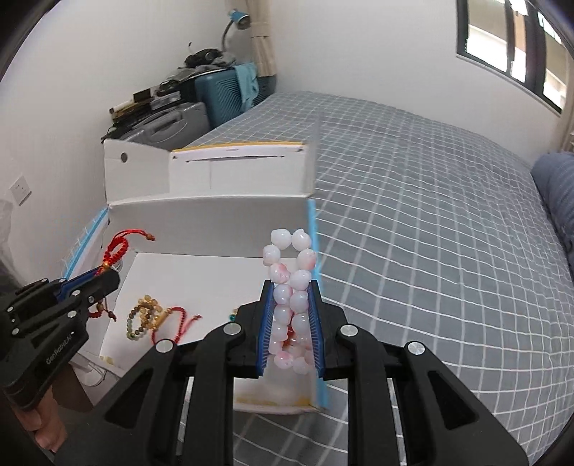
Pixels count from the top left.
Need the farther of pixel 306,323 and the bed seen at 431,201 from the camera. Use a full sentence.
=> Of the pair pixel 306,323 and the bed seen at 431,201, the one farther out is the bed seen at 431,201.
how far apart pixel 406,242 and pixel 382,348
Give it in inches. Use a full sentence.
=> distance from pixel 406,242 to pixel 382,348 is roughly 13.9 in
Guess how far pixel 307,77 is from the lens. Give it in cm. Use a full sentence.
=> Pixel 307,77 has a depth from the camera of 100.1 cm.
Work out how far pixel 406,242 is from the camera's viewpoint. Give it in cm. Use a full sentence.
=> From the viewpoint of this photo, pixel 406,242 is 37.1 cm away.
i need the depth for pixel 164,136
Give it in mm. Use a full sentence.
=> The range from the camera to pixel 164,136 is 685 mm.
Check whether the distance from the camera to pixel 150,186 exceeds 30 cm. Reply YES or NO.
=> YES
